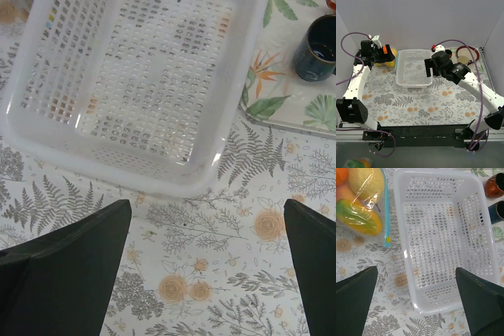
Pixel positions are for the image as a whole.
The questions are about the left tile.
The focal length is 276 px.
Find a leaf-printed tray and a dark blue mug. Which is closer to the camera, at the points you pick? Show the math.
Leaf-printed tray: pixel (320, 115), depth ≈ 41.6 cm
Dark blue mug: pixel (326, 47), depth ≈ 37.4 cm
Compare the depths: 37.4 < 41.6
Closer to the camera: dark blue mug
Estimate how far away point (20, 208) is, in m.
0.42
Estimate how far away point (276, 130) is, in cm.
42.1
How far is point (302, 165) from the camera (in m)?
0.42
